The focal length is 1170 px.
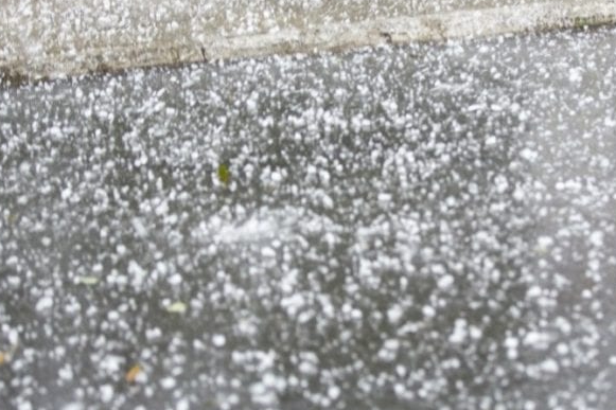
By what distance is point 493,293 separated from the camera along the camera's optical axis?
10.4 ft

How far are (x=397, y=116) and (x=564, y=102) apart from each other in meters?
0.72

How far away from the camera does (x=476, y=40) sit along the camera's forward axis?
6.19 metres

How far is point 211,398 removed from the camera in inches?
108

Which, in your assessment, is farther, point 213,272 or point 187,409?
point 213,272

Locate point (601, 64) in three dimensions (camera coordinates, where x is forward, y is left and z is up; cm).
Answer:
(552, -141, 68)

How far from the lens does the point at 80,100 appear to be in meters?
5.42

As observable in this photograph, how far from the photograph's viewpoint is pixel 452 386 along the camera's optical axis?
2711mm

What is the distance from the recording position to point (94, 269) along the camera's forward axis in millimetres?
3533

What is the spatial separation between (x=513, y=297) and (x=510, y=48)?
308cm

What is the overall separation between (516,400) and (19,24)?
4.67 metres

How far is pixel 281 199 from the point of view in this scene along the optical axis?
397 cm

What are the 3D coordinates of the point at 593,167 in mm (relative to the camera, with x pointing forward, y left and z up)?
(4073, -1009, 132)

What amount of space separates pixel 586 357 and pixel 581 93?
7.99 feet

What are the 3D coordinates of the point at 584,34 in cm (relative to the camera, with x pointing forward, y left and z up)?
(618, -148, 92)

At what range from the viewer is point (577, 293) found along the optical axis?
312 centimetres

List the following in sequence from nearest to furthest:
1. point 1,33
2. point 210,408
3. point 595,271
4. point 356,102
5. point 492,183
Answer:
point 210,408, point 595,271, point 492,183, point 356,102, point 1,33

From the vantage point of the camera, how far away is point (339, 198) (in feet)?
12.9

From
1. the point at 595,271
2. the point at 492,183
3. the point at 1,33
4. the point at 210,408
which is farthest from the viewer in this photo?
the point at 1,33

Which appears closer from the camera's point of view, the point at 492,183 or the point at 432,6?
the point at 492,183

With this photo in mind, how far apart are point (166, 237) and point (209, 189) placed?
1.46 ft

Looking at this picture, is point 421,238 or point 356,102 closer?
point 421,238

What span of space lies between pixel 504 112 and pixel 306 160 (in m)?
0.95
